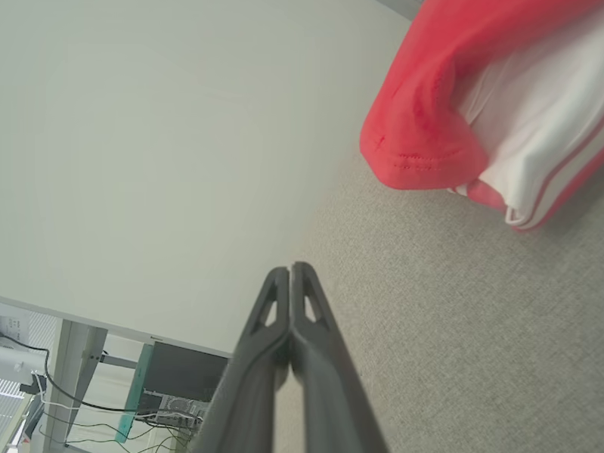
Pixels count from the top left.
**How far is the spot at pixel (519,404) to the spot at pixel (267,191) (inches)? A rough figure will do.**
29 inches

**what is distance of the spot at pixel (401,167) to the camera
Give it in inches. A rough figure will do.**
7 inches

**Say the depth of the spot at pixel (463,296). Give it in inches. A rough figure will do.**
8 inches

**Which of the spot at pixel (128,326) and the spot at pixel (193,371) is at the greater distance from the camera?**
the spot at pixel (193,371)

